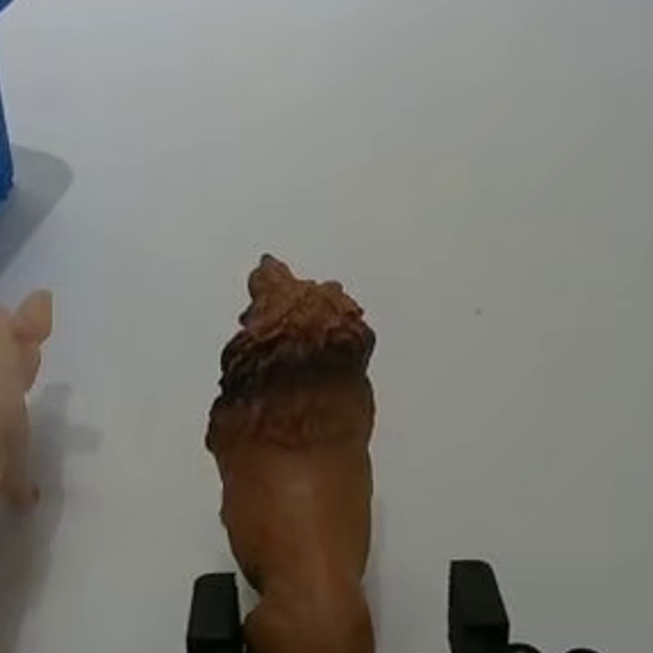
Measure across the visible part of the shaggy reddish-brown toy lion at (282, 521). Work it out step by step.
Real span ≈ 2.8 cm
Edges: (221, 521), (369, 521)
Apparent span = 369 − 221 = 148 px
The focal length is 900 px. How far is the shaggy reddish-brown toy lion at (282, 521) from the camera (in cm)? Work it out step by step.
Distance = focal length × real span / apparent span = 900 × 2.8 / 148 = 17.0 cm
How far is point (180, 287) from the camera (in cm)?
26.9
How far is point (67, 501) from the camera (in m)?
0.21
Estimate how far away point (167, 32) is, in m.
0.37
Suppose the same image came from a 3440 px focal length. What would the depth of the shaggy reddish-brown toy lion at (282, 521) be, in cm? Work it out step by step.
Distance = focal length × real span / apparent span = 3440 × 2.8 / 148 = 65.1 cm
